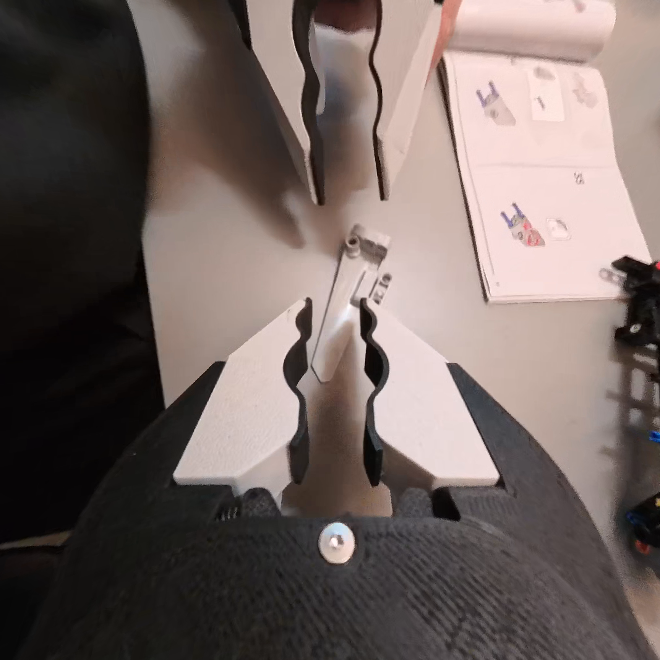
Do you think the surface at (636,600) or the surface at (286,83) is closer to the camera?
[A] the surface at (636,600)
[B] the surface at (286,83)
[B] the surface at (286,83)
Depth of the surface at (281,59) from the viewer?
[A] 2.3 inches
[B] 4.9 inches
[B] 4.9 inches
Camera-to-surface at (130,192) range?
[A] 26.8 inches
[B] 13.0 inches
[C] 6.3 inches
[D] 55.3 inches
[C] 6.3 inches
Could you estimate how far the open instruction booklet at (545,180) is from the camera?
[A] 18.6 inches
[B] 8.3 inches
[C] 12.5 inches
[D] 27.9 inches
[B] 8.3 inches
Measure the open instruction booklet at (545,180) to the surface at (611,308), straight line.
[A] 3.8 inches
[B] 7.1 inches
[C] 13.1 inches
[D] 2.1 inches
[A] 3.8 inches
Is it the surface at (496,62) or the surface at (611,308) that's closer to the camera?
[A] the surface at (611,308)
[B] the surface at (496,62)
[A] the surface at (611,308)
